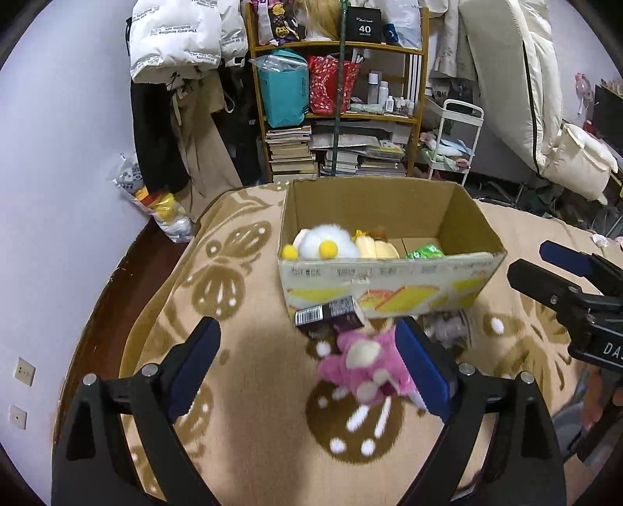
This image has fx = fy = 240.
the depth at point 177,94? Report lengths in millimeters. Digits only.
627
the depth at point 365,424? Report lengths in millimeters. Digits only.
200
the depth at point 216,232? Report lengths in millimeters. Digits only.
425
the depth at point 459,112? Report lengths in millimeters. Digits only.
655
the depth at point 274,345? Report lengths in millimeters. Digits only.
268
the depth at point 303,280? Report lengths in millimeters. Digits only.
216
